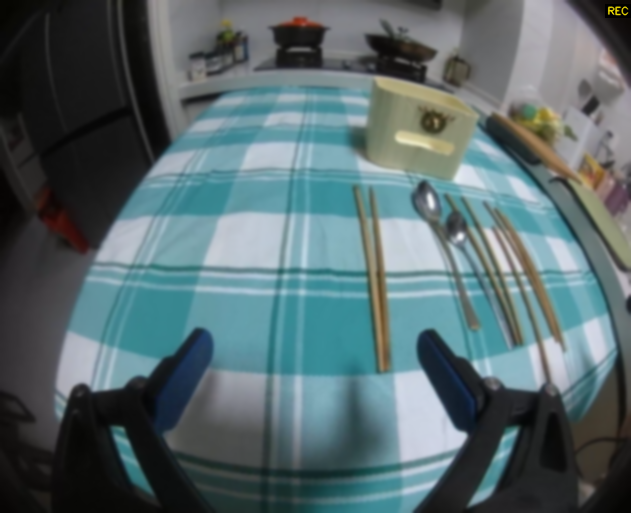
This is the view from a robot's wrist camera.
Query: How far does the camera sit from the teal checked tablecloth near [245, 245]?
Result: Somewhere near 241 millimeters.
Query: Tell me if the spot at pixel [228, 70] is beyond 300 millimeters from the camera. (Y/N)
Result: Y
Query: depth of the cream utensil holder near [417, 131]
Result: Estimated at 287 millimeters.
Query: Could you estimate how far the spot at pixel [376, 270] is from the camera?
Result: I'd say 230 millimeters.
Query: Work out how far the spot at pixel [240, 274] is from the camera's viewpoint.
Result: Roughly 220 millimeters from the viewpoint.
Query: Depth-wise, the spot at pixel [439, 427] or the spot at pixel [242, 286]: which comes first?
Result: The spot at pixel [439, 427].
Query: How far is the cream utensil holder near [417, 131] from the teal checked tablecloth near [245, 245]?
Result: Roughly 277 millimeters in a straight line.
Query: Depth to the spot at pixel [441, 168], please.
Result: I'd say 327 millimeters.
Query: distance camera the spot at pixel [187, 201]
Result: It's about 283 millimeters away.
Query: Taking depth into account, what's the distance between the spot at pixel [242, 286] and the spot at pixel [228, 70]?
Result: Around 929 millimeters.
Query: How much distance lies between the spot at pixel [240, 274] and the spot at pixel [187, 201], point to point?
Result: It comes to 147 millimeters.
